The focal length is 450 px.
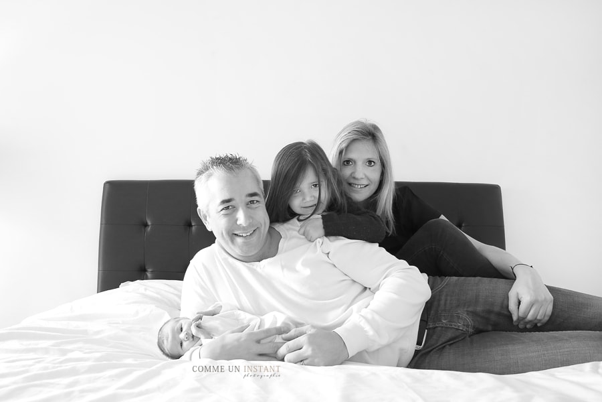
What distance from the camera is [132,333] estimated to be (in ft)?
4.76

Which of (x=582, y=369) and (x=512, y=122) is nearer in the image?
(x=582, y=369)

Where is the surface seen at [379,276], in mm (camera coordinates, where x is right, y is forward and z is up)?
(242, 1401, -232)

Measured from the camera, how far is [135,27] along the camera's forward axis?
8.43 feet

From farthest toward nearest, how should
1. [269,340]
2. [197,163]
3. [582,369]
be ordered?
[197,163] > [269,340] > [582,369]

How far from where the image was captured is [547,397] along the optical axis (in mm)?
836

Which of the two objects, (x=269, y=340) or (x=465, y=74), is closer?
(x=269, y=340)

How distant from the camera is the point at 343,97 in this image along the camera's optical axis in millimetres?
2531

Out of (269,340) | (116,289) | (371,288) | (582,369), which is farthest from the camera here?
(116,289)

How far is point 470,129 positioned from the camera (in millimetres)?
2520

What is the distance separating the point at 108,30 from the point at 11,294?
1.58m

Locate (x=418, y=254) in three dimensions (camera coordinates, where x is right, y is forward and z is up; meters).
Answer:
(0.43, 1.68, -0.20)

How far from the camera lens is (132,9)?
257 centimetres

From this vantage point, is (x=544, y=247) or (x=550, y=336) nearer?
(x=550, y=336)

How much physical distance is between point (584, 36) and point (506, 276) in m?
1.72

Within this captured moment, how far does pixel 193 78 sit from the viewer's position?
2.54 m

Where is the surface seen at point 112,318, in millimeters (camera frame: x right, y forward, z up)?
(-670, 1610, -416)

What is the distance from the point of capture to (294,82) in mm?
2531

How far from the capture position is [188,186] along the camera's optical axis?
2.34 m

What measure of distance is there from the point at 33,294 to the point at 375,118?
216 cm

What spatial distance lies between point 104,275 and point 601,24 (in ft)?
9.91

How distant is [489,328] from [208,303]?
2.97ft

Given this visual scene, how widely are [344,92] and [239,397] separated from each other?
196 cm
